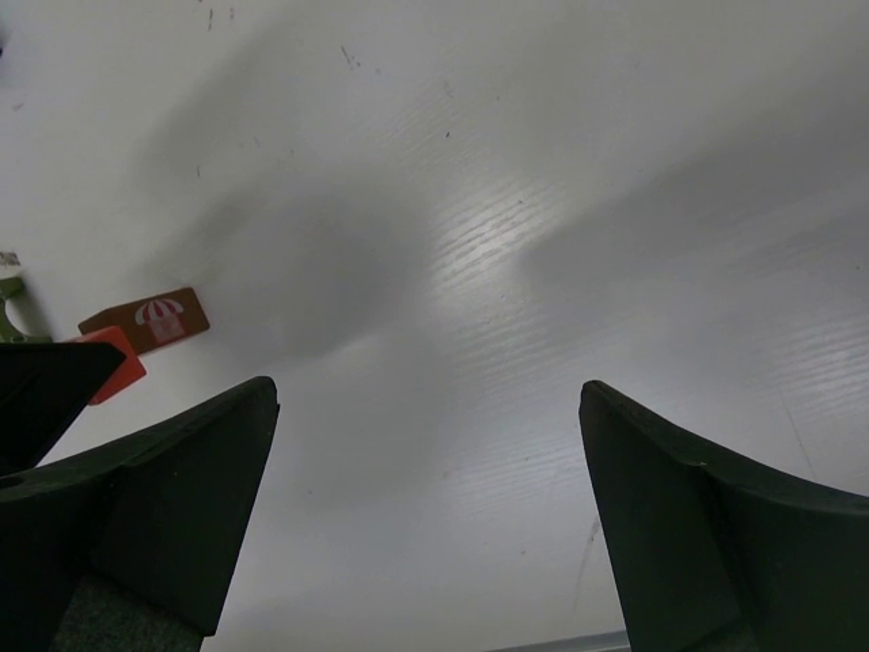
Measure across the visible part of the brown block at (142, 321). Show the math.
True span ~ 2.9 cm
Opposite edges: (137, 300), (150, 350)
Span in pixels = sqrt((150 - 137)**2 + (350 - 300)**2) = 52 px
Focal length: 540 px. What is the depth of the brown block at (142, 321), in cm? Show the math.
Depth = focal length * true span / span in pixels = 540 * 2.9 / 52 = 30.1 cm
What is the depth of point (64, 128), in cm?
33.8
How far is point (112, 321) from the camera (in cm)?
28.6
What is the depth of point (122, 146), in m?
0.325
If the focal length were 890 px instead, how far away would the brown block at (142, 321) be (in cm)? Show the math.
Depth = focal length * true span / span in pixels = 890 * 2.9 / 52 = 49.6 cm
